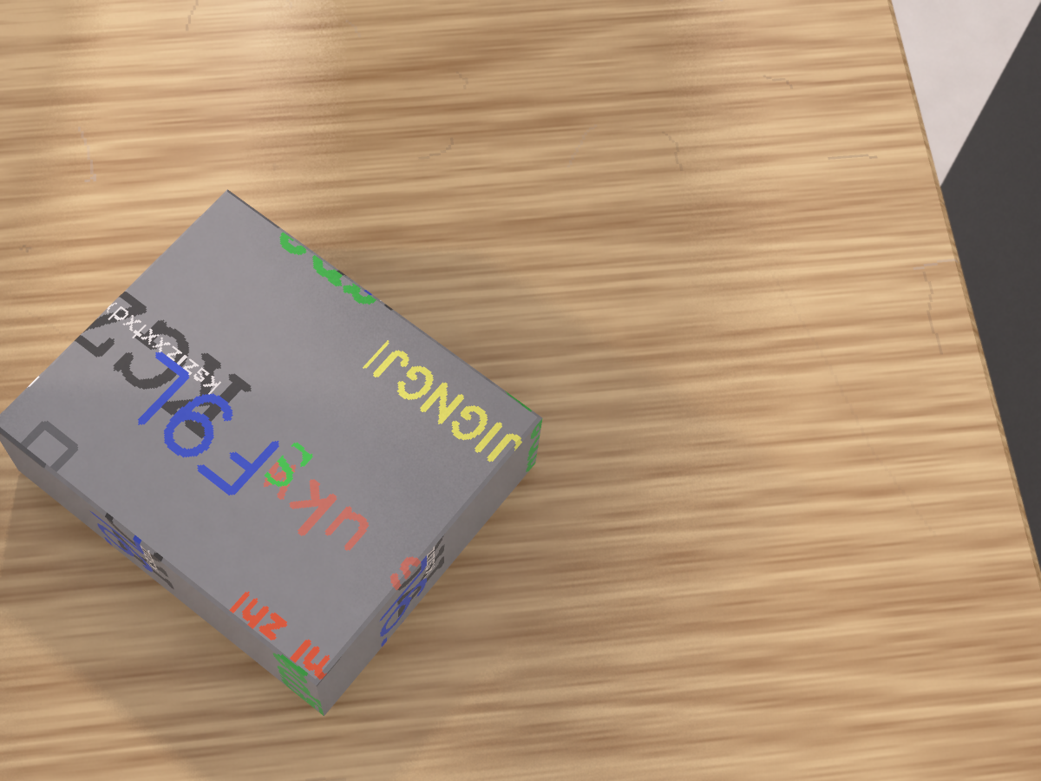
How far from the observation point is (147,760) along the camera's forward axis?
1.101 ft

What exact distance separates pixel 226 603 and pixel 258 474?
28 mm

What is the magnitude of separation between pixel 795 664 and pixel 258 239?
0.485 feet

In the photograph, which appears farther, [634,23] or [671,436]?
[634,23]

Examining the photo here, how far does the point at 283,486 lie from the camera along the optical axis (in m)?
0.333

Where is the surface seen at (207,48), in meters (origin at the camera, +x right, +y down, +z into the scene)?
(-0.078, -0.086, 0.408)

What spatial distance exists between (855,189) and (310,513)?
6.35 inches

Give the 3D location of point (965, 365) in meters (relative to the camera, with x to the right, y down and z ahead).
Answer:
(0.104, -0.006, 0.382)

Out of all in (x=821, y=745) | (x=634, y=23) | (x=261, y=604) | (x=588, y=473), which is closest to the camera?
(x=261, y=604)

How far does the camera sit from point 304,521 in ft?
1.082

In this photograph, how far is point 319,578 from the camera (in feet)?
1.066

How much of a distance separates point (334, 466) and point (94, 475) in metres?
0.048

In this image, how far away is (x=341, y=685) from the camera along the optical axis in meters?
0.336

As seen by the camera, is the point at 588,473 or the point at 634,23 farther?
the point at 634,23

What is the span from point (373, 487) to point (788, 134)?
0.483 ft

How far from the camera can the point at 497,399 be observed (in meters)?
0.343

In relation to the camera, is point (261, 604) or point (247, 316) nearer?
point (261, 604)

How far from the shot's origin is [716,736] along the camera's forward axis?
0.343m

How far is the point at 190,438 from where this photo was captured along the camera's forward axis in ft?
1.102

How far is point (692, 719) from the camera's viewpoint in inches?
13.57

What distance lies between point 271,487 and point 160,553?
2.5 cm

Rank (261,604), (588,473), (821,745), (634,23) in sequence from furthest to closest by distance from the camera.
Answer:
(634,23) > (588,473) > (821,745) > (261,604)

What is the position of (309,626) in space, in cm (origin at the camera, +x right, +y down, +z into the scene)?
(-4.1, 4.6, 32.1)
